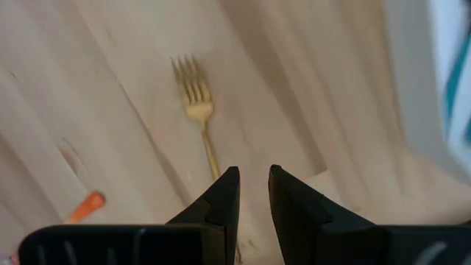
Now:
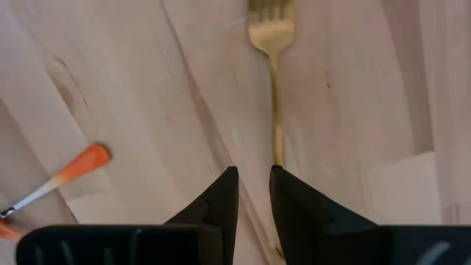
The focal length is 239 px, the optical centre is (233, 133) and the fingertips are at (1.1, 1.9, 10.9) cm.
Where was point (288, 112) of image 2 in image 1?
[222, 157]
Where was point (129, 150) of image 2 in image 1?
[117, 194]
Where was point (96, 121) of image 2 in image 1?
[93, 177]
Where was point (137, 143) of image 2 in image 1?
[123, 189]
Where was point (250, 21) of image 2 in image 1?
[184, 104]
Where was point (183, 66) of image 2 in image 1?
[147, 135]
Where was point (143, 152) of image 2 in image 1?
[127, 195]
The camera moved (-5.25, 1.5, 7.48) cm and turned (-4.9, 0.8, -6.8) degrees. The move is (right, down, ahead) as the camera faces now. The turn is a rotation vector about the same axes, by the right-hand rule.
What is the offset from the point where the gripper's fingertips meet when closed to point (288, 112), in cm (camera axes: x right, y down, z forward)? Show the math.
In image 1: (222, 157)
Lens distortion: small
With the camera's turn undone = (222, 157) rotated by (4.9, -0.8, 6.8) degrees = (217, 135)
Parallax in x = 217 - 288 = -71 px
Pixels from centre = 217 - 233 = -16 px
Depth = (focal length * move right - pixels from centre * move ahead) / parallax = (239 * (-5.25) - (-16) * 7.48) / (-71) = (-1254.75 - (-119.68)) / (-71) = -1135.07 / (-71) = 16.0 cm
Right of the camera = (x - centre x) * depth / focal length = (288 - 233) * 16.0 / 239 = 3.7 cm
Down from the camera = (y - centre y) * depth / focal length = (112 - 133) * 16.0 / 239 = -1.4 cm
Offset = (right, down, depth) - fingertips = (3.7, -1.4, 16.0) - (1.1, 1.9, 10.9) = (2.6, -3.3, 5.1) cm
Would the fingertips close on that exact spot? no
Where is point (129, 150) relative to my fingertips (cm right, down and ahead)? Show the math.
In image 1: (117, 194)
Lens distortion: small
With the camera's turn undone = (117, 194) rotated by (4.9, -0.8, 6.8) degrees = (110, 159)
Parallax in x = 110 - 129 = -19 px
Pixels from centre = 110 - 233 = -123 px
Depth = (focal length * move right - pixels from centre * move ahead) / parallax = (239 * (-5.25) - (-123) * 7.48) / (-19) = (-1254.75 - (-920.04)) / (-19) = -334.71 / (-19) = 17.6 cm
Right of the camera = (x - centre x) * depth / focal length = (129 - 233) * 17.6 / 239 = -7.7 cm
Down from the camera = (y - centre y) * depth / focal length = (150 - 133) * 17.6 / 239 = 1.3 cm
Offset = (right, down, depth) - fingertips = (-7.7, 1.3, 17.6) - (1.1, 1.9, 10.9) = (-8.8, -0.6, 6.7) cm
Would the fingertips close on that exact spot? no
